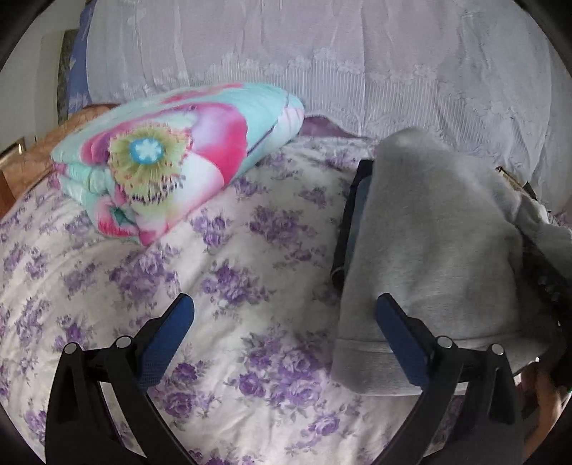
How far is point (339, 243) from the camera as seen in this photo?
0.235 meters

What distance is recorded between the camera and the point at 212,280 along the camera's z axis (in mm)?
179

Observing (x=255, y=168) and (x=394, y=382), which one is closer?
(x=394, y=382)

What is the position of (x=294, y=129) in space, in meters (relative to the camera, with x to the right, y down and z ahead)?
(0.023, -0.210, 0.397)

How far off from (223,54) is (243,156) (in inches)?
13.78

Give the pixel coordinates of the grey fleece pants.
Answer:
[436,258]

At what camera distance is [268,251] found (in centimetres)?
21.6

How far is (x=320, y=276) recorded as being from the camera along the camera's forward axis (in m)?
0.204

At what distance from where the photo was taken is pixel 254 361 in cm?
13.6

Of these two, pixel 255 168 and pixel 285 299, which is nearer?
pixel 285 299

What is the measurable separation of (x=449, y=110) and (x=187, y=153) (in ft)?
1.633

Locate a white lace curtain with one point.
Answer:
[322,54]

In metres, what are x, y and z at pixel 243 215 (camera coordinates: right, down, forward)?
(-0.045, -0.024, 0.252)

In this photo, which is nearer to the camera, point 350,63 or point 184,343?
point 184,343

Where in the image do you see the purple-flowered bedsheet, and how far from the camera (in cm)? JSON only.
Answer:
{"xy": [250, 272], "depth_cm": 19.4}

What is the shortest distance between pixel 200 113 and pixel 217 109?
30 millimetres

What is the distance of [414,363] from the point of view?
6.2cm

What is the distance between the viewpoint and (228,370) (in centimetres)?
12.7

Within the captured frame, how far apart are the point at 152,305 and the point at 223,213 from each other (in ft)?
0.436

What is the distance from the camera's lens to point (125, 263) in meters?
0.162
